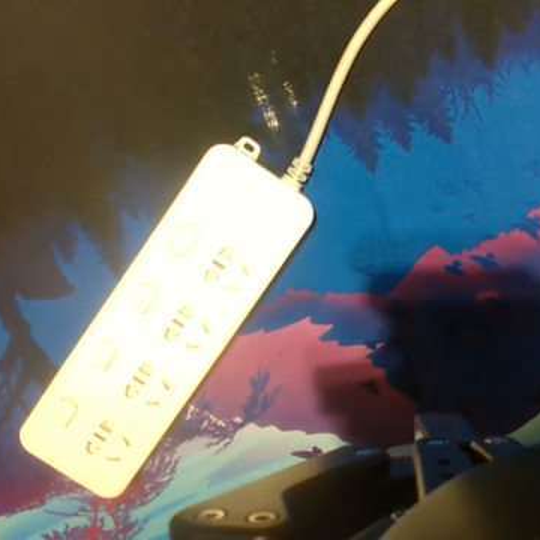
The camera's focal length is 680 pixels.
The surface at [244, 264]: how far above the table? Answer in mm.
17 mm
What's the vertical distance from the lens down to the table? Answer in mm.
418 mm
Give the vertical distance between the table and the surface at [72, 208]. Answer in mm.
0 mm
